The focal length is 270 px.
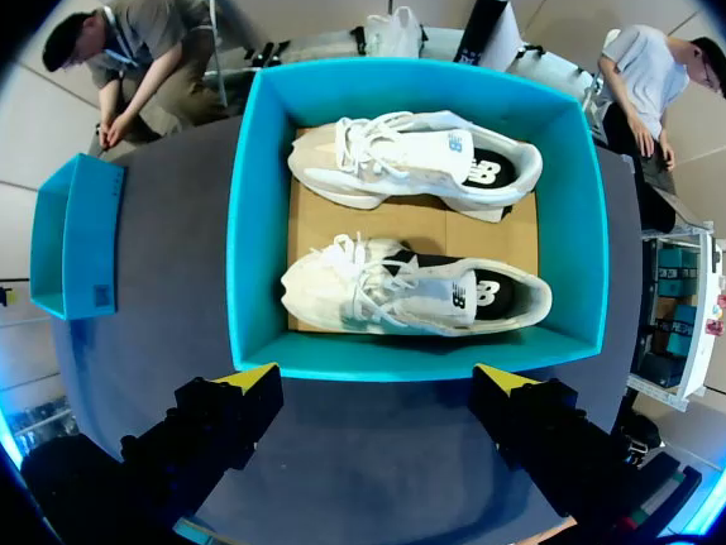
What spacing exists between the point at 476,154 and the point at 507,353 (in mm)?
230

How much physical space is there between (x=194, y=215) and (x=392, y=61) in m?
0.35

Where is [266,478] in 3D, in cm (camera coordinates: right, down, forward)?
(-18.3, 37.5, 35.5)

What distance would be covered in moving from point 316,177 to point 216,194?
18.6 centimetres

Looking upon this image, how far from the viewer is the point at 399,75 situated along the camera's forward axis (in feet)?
0.72

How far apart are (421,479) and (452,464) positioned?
5.8 centimetres

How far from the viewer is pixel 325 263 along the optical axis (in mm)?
268

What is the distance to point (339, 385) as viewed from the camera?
0.35 metres

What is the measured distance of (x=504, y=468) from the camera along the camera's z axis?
0.34m

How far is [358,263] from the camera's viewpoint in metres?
0.26

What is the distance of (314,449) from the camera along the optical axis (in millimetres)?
349

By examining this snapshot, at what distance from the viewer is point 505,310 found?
0.28 meters

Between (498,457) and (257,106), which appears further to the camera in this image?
(498,457)

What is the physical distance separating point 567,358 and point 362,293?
0.22 m

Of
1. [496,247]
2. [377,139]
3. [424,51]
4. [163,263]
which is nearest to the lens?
[377,139]

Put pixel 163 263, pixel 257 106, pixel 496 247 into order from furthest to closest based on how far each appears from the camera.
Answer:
1. pixel 163 263
2. pixel 496 247
3. pixel 257 106

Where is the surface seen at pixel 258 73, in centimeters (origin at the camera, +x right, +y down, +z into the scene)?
(-11.1, -20.3, 20.3)

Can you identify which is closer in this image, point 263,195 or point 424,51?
point 263,195

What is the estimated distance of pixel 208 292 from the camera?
353 millimetres

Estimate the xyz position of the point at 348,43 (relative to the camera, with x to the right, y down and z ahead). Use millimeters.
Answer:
(-108, -1343, 1135)

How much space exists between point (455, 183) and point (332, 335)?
0.725 ft

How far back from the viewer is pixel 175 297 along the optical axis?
0.36 meters
